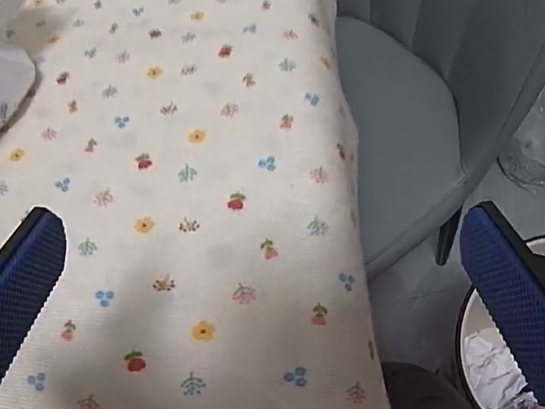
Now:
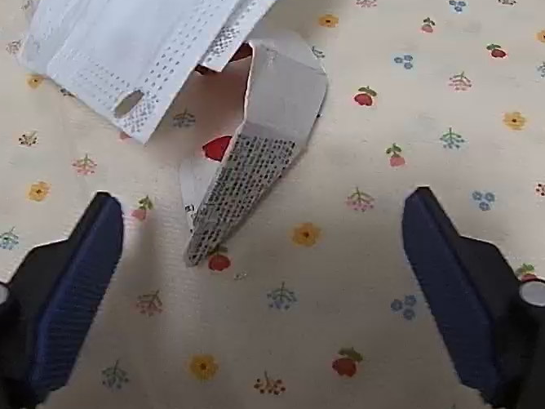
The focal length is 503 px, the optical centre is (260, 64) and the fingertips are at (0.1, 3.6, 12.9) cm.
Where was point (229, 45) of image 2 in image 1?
out of view
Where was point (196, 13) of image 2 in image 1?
out of view
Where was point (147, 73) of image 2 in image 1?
out of view
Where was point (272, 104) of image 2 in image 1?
out of view
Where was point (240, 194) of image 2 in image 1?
out of view
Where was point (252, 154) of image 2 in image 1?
out of view
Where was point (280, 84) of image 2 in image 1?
out of view
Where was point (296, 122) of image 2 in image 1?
[7, 92]
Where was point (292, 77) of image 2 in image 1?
[1, 67]
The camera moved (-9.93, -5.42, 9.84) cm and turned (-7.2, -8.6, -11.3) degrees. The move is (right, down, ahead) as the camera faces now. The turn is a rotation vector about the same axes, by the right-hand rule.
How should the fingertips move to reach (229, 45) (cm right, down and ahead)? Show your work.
Same point in image 1: out of view, so can't triangulate
Depth ≈ 12.2 cm
Right of the camera = (x − centre x) × depth ÷ focal length = (229 − 260) × 12.2 ÷ 503 = -0.8 cm
Down from the camera = (y − centre y) × depth ÷ focal length = (45 − 64) × 12.2 ÷ 503 = -0.5 cm
From the fingertips = (right, down, depth) − fingertips = (-0.8, -0.5, 12.2) − (0.1, 3.6, 12.9) = (-0.9, -4.1, -0.7) cm
Would closing now pinch that exact spot? no
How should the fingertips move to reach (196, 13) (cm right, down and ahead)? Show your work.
Same point in image 1: out of view, so can't triangulate
Depth ≈ 12.8 cm
Right of the camera = (x − centre x) × depth ÷ focal length = (196 − 260) × 12.8 ÷ 503 = -1.6 cm
Down from the camera = (y − centre y) × depth ÷ focal length = (13 − 64) × 12.8 ÷ 503 = -1.3 cm
From the fingertips = (right, down, depth) − fingertips = (-1.6, -1.3, 12.8) − (0.1, 3.6, 12.9) = (-1.7, -4.9, -0.1) cm
Would closing now pinch that exact spot? no
